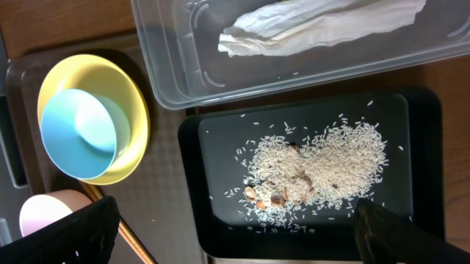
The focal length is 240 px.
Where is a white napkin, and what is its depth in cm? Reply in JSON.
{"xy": [292, 26], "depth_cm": 25.2}
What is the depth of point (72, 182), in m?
0.386
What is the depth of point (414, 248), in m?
0.065
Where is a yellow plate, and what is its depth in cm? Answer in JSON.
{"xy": [85, 72], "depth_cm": 34.0}
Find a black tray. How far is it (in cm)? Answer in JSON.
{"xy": [405, 110], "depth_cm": 26.0}
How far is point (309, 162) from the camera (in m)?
0.292
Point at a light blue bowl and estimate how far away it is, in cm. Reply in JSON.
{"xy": [85, 130], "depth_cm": 36.0}
